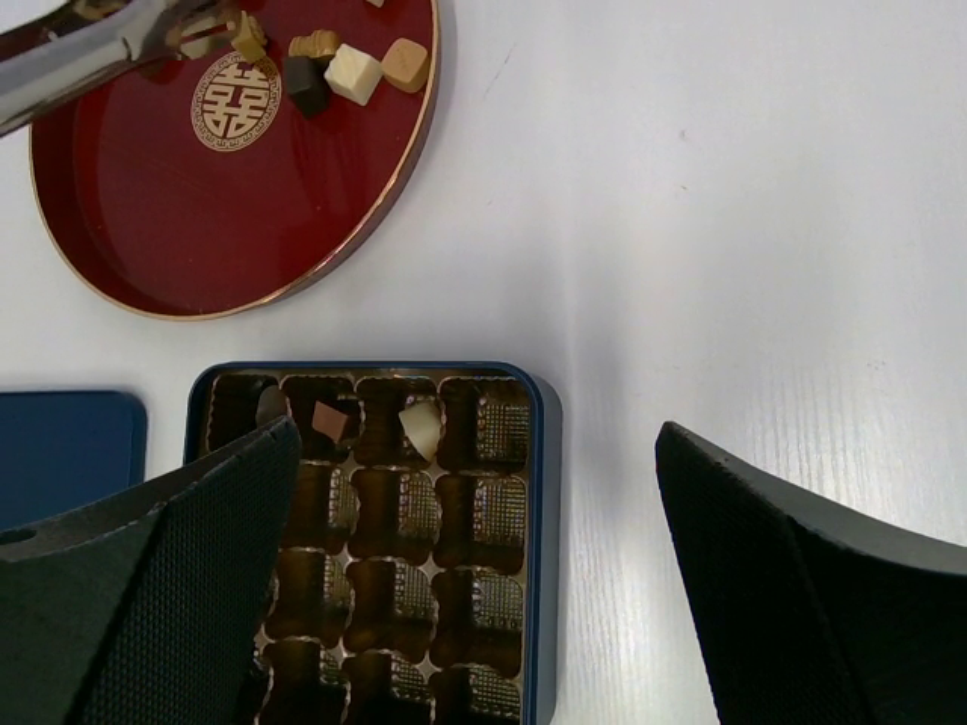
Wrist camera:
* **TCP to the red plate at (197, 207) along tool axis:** 24 cm
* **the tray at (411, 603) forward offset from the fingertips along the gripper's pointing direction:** 2 cm
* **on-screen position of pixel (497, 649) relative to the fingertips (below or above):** below
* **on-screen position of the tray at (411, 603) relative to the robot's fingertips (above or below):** below
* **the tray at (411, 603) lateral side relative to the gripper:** left
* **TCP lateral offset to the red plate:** 19 cm to the left
